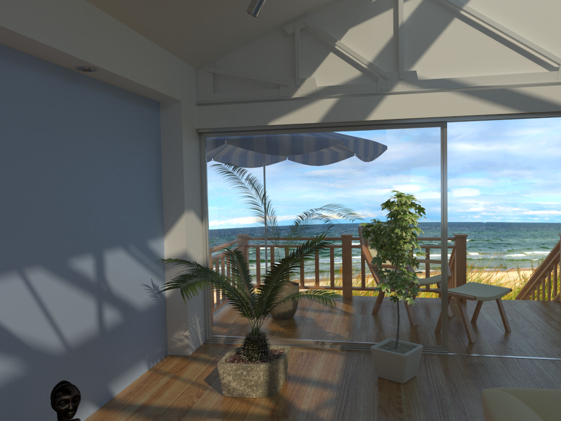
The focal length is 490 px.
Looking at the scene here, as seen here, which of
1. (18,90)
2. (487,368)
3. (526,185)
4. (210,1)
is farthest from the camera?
(526,185)

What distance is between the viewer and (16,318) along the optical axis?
8.28 ft

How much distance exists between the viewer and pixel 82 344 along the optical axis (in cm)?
308

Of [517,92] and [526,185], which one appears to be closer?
[517,92]

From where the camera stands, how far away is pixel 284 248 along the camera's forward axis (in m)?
4.45

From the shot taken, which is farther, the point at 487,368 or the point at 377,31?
the point at 377,31

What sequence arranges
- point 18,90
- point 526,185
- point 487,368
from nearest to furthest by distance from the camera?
point 18,90
point 487,368
point 526,185

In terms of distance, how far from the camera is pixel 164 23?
3.42 meters

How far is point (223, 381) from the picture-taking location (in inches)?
133

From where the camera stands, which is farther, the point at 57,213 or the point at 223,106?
the point at 223,106

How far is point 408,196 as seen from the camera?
335 centimetres

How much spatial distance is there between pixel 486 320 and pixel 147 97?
13.3ft

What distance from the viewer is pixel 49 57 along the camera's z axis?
8.88 ft

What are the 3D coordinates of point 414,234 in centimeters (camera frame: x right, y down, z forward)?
(99, 18, 359)

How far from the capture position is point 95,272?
3215mm

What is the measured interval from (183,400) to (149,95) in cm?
231

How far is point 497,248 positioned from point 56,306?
30.8 ft

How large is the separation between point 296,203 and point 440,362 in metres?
1.79

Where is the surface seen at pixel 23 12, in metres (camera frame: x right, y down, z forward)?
(-1.23, -0.94, 2.32)

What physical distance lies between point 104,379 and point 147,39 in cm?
241

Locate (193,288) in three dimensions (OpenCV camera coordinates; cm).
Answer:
(-52, 47, 293)

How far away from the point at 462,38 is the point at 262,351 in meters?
2.98

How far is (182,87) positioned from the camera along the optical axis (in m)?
4.15
